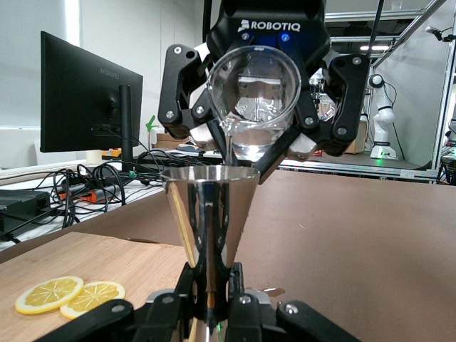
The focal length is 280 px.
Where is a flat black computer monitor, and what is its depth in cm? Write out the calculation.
Location: (88, 96)
Opposite edges: (75, 150), (96, 55)
Apparent size = √((96 − 75)² + (150 − 55)²) = 97 px
Real size ≈ 32.9 cm
Distance = focal length × real size ÷ apparent size = 280 × 32.9 ÷ 97 = 95.0 cm
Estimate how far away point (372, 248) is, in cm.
48.1
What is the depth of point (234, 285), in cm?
13.3
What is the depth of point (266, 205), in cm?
72.6
